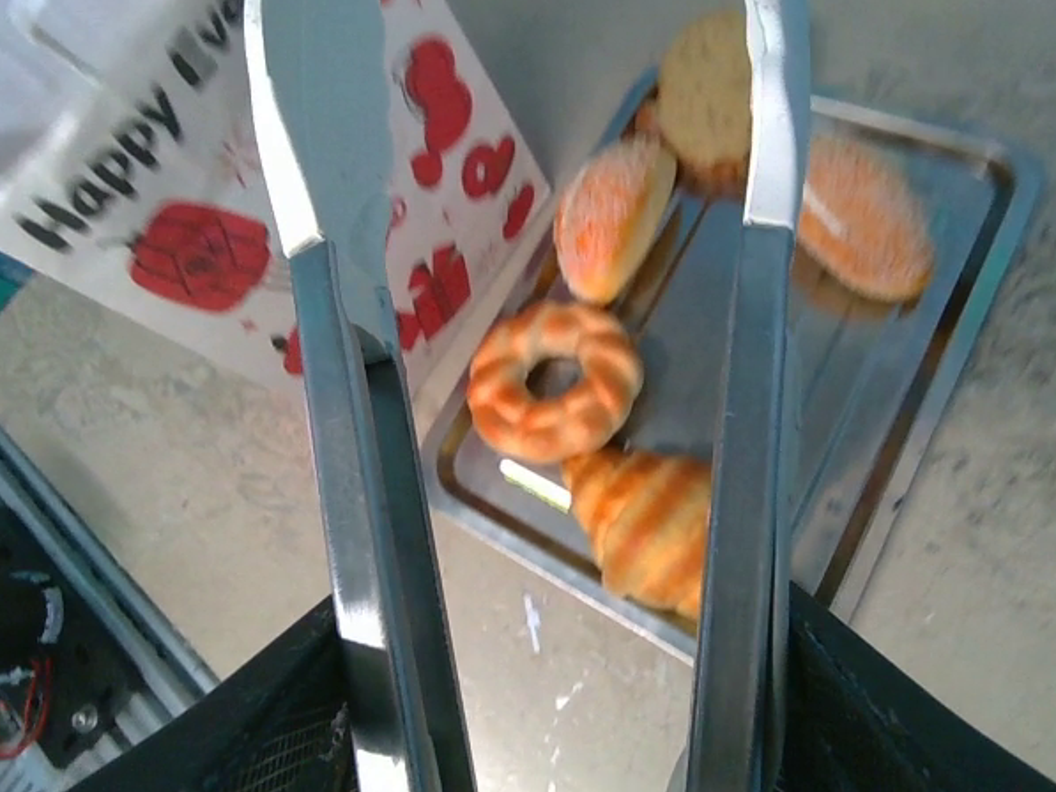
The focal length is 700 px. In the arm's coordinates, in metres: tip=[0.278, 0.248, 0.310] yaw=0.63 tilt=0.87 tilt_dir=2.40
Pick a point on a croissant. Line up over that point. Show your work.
Croissant: at (639, 504)
Spot straight below the gripper: (699, 636)
Offset right in the image ≈ -0.023 m
Offset up in the image ≈ 0.064 m
Image right, in the arm's axes = (cos(yaw), sin(yaw)) = (cos(0.63), sin(0.63)) = (0.808, 0.589)
Image up, in the arm's axes = (-sin(yaw), cos(yaw)) = (-0.589, 0.808)
Move = offset right × image right + offset up × image up = -0.023 × (0.808, 0.589) + 0.064 × (-0.589, 0.808) = (-0.056, 0.038) m
Goal = tip + move = (0.278, 0.248) + (-0.056, 0.038) = (0.222, 0.286) m
Length of the move = √((-0.056)² + 0.038²) = 0.068 m
Lined up to begin with (within 0.02 m)? 0.068 ≥ 0.02, so no
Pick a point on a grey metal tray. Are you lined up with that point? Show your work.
Grey metal tray: at (880, 368)
Spot straight below the gripper: (699, 636)
Offset right in the image ≈ 0.111 m
Offset up in the image ≈ 0.141 m
Image right, in the arm's axes = (cos(yaw), sin(yaw)) = (cos(0.63), sin(0.63)) = (0.808, 0.589)
Image up, in the arm's axes = (-sin(yaw), cos(yaw)) = (-0.589, 0.808)
Move = offset right × image right + offset up × image up = 0.111 × (0.808, 0.589) + 0.141 × (-0.589, 0.808) = (0.007, 0.179) m
Goal = tip + move = (0.278, 0.248) + (0.007, 0.179) = (0.285, 0.427) m
Length of the move = √(0.007² + 0.179²) = 0.179 m
Lined up (within 0.02 m)? 0.179 ≥ 0.02, so no
